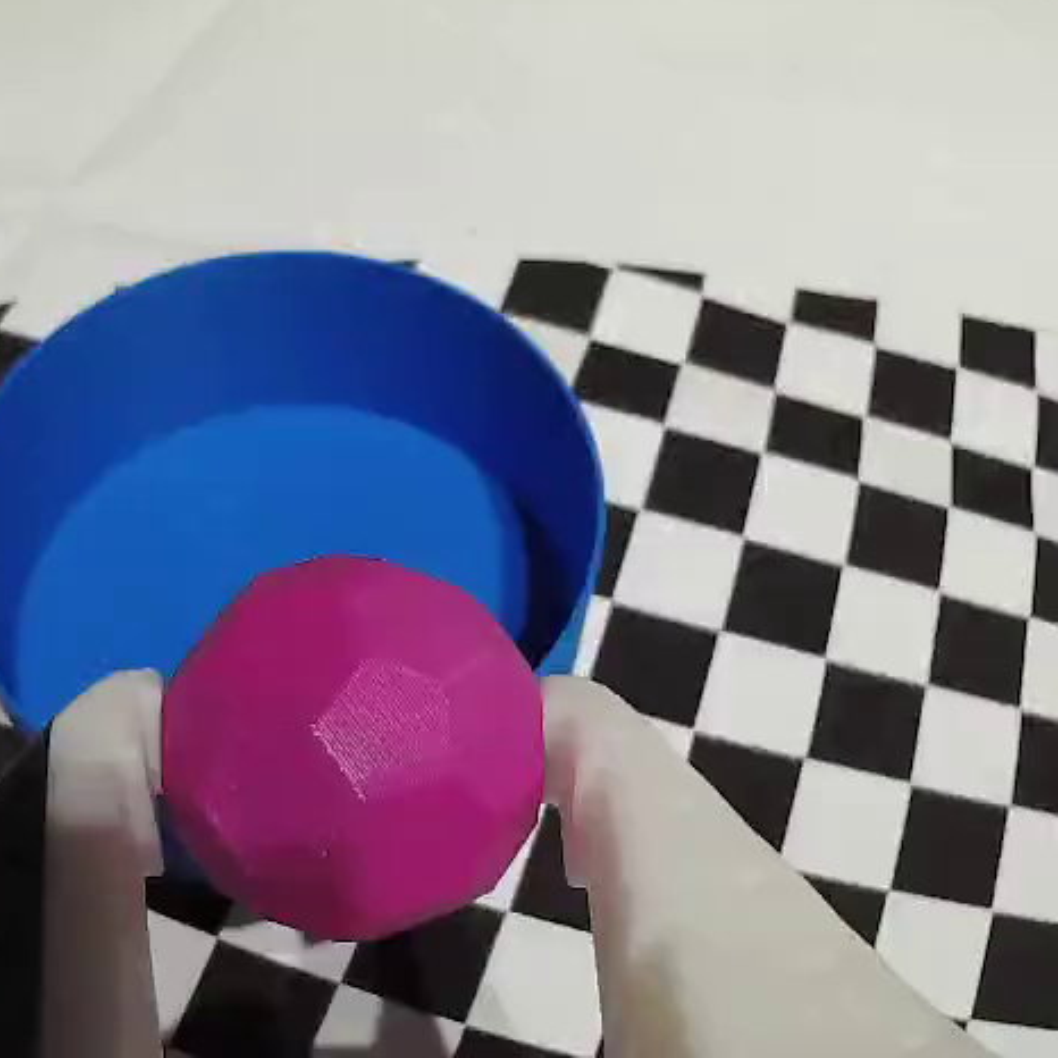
Is the pink ball more than 2.6 inches in width?
[a] No [b] Yes

[a]

